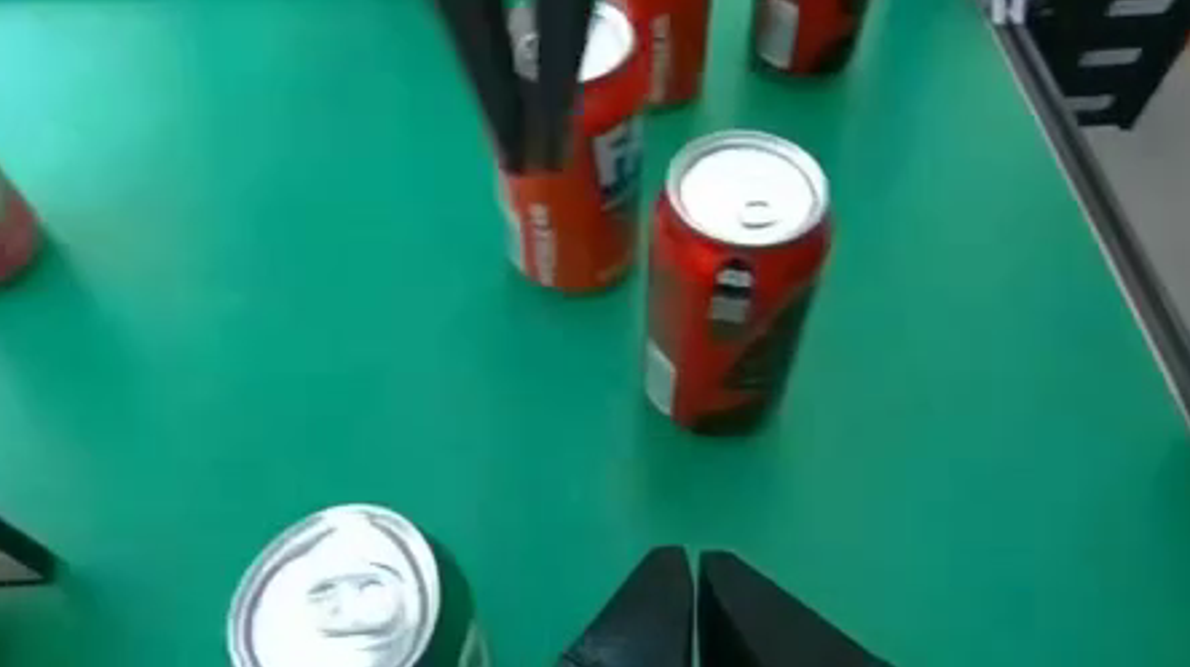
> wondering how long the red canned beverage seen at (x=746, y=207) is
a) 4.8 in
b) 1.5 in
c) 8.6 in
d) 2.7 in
a
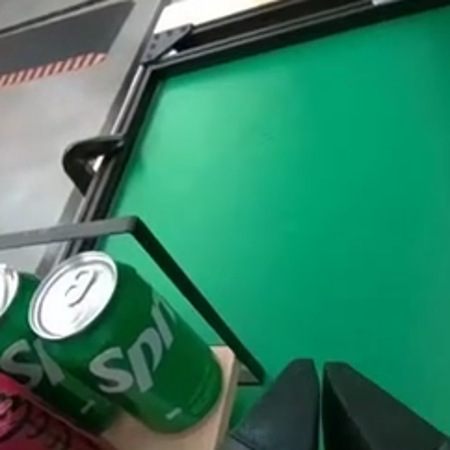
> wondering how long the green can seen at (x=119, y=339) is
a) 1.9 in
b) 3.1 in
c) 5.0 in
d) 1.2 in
c
